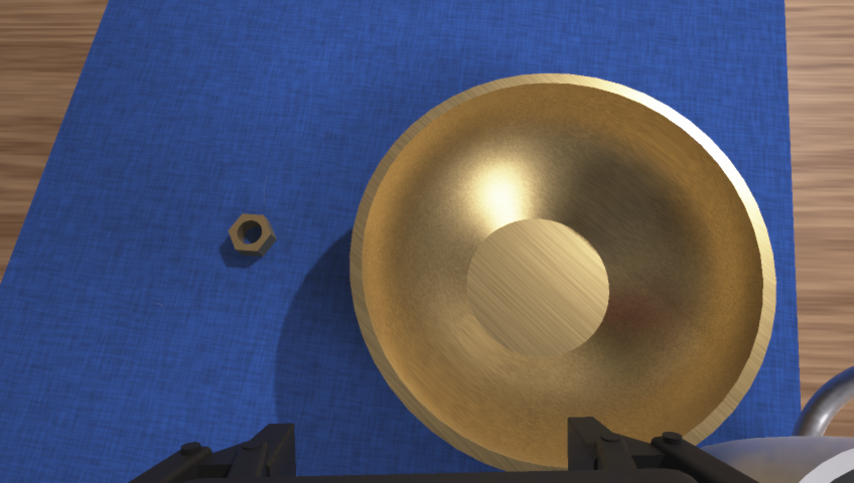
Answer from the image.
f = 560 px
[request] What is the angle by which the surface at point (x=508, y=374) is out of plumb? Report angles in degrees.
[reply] 57
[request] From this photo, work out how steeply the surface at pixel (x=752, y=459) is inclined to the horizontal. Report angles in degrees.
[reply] 89
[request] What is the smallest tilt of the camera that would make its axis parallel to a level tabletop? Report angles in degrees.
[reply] 73
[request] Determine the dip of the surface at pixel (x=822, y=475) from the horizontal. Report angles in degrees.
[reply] 0
